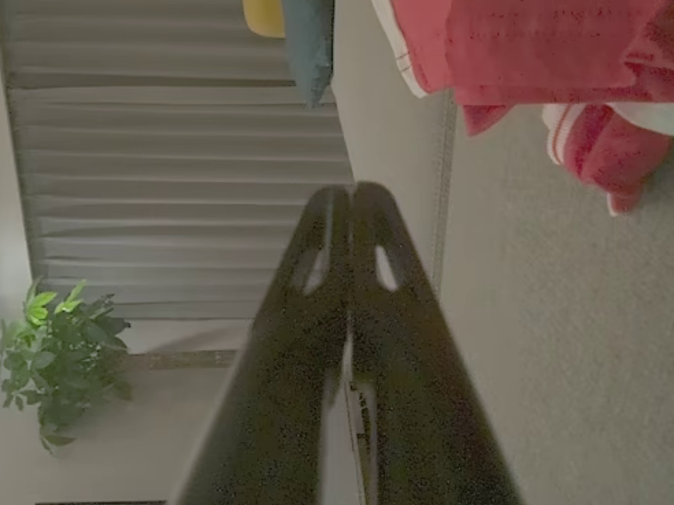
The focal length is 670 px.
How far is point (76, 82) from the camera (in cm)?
396.5
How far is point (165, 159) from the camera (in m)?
4.161
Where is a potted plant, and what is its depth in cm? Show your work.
Position in the image: (59, 360)
Edge pixels: (3, 404), (113, 313)
Size in pixels = √((113 - 3)² + (404 - 313)²) = 143 px
Actual size ≈ 73.1 cm
Depth = focal length × actual size / size in pixels = 670 × 73.1 / 143 = 342.5 cm
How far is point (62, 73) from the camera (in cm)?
395.2
